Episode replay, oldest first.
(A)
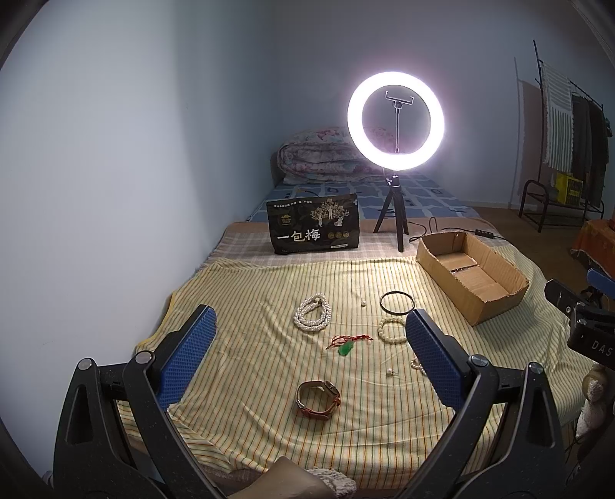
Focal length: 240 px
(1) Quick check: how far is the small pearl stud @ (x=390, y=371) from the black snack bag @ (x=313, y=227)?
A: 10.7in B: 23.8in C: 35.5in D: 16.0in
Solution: D
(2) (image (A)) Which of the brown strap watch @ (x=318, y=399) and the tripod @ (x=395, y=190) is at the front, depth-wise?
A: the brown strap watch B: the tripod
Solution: A
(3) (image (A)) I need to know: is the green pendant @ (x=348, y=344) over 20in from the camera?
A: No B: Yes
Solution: A
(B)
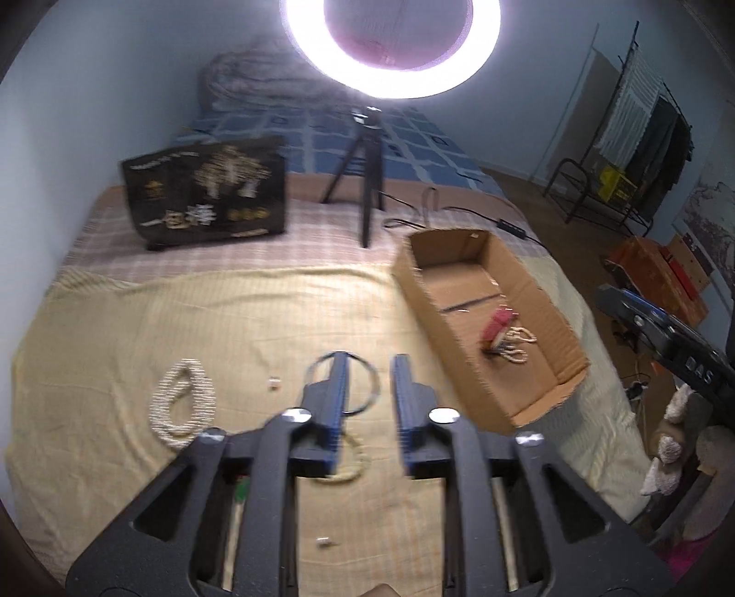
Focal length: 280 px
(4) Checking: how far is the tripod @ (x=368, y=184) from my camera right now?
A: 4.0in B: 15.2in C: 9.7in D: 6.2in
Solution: B
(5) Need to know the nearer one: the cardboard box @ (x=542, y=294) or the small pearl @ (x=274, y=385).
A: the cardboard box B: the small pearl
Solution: B
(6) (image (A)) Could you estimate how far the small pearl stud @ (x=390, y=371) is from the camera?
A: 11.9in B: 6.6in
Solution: A
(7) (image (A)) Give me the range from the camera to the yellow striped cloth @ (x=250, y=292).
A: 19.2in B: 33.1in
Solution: A
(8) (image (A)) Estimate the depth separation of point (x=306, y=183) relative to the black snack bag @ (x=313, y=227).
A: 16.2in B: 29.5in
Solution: B
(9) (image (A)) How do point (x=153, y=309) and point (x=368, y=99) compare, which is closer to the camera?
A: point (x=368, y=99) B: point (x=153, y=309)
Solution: B
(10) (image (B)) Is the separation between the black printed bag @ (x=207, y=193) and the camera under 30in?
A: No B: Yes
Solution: B
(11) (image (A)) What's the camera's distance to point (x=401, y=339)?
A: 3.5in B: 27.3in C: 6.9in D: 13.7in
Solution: D
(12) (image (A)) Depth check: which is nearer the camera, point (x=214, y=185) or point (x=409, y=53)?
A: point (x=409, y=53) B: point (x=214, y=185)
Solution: B
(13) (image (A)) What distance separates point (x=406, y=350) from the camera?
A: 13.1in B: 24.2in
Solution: A
